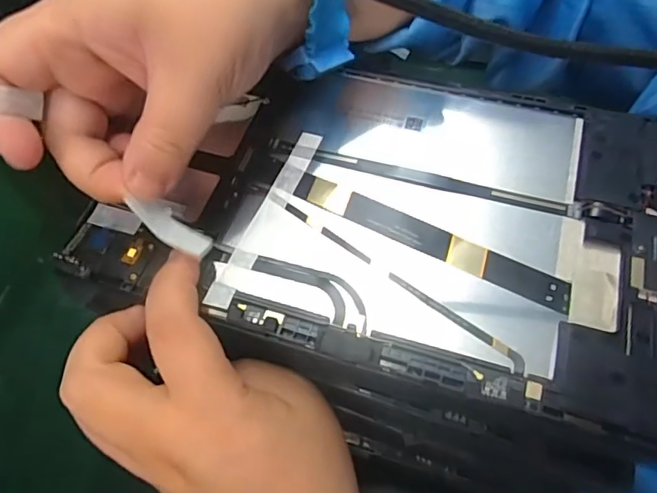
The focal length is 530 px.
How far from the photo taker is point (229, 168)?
243 millimetres

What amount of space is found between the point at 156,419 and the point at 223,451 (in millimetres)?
26

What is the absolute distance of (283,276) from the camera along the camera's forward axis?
207mm

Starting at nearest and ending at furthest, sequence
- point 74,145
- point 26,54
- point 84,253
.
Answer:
point 26,54, point 74,145, point 84,253

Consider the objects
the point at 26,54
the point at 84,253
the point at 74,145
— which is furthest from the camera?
the point at 84,253

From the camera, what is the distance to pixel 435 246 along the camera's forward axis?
8.28 inches

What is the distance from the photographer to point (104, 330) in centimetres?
19.1

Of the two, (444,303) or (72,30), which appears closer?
(72,30)

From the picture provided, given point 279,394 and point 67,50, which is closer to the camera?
point 67,50

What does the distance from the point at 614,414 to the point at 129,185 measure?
0.18m

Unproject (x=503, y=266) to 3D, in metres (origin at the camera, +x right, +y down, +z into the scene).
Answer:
(0.068, 0.008, 0.204)

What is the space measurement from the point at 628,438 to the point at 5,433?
13.76 inches

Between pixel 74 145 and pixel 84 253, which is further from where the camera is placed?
pixel 84 253

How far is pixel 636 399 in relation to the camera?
17.1 cm

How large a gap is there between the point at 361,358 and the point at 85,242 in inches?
4.81

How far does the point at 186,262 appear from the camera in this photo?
7.70 inches

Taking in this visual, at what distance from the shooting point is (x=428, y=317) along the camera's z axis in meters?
0.20

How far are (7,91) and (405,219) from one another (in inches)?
5.89

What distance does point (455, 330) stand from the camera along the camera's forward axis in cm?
19.2

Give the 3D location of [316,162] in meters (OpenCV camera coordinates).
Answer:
(-0.005, -0.038, 0.236)

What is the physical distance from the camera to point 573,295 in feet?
0.64

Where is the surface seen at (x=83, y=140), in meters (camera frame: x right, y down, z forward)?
(-0.089, -0.039, 0.194)

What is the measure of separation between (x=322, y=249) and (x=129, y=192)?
0.08 m
